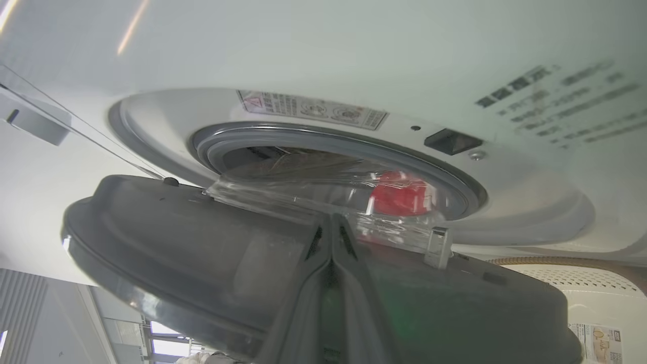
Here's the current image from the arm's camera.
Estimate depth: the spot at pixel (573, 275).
Depth: 36 cm.
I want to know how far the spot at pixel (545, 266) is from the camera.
About 34 cm from the camera.
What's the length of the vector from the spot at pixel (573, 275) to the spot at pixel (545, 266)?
Close to 7 cm.
